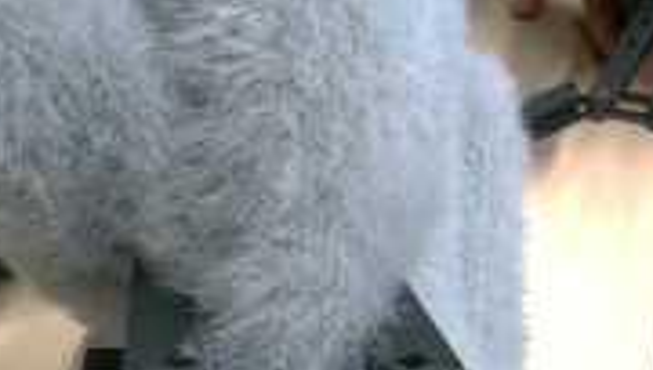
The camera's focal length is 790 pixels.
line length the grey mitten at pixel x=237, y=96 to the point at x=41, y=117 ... 2.4 centimetres
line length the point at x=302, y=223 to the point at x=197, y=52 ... 2.3 centimetres
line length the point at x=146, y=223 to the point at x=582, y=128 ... 34.1 centimetres
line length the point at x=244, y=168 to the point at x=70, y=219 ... 2.3 centimetres
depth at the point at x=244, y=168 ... 9.1 centimetres
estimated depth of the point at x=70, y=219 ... 9.5 centimetres
